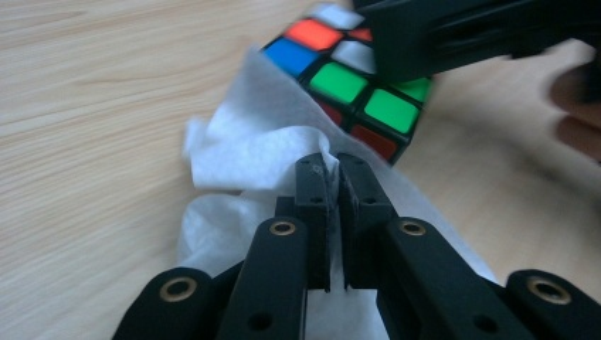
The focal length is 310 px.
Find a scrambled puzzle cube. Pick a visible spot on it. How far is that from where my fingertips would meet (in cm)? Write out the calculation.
Where the fingertips would meet: pixel (326, 190), depth: about 11.4 cm
Scrambled puzzle cube: pixel (322, 53), depth: about 10.7 cm
Ahead = object depth - fingertip depth = 10.7 - 11.4 = -0.7 cm
Right of the fingertips: about -0.2 cm
Down from the fingertips: about -4.8 cm
Straight-line distance = sqrt(ahead^2 + right^2 + down^2) = sqrt((-0.7)^2 + (-0.2)^2 + (-4.8)^2) = 4.9 cm
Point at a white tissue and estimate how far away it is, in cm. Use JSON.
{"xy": [270, 126], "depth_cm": 10.5}
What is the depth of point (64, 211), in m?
0.113
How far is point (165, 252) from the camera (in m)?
0.111
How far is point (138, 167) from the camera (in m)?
0.129
